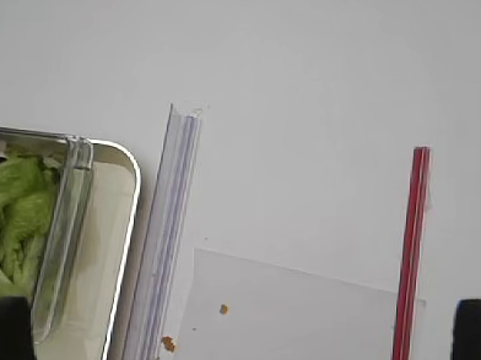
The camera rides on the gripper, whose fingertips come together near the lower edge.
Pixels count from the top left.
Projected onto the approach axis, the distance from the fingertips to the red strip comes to 10.9 in.
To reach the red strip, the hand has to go right.
